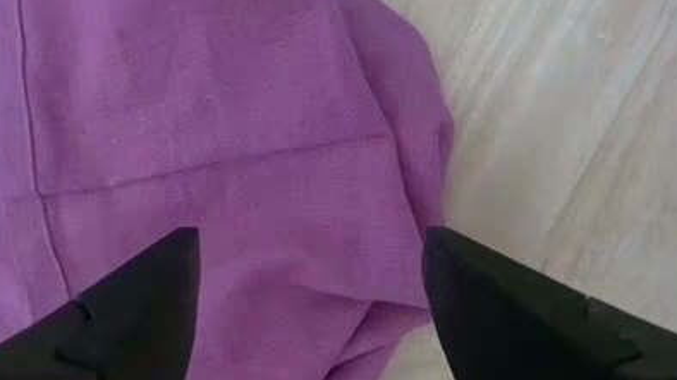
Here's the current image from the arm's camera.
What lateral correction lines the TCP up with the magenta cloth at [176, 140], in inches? Left 1.5in.
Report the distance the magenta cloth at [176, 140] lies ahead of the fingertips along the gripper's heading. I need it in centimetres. 6.2cm.
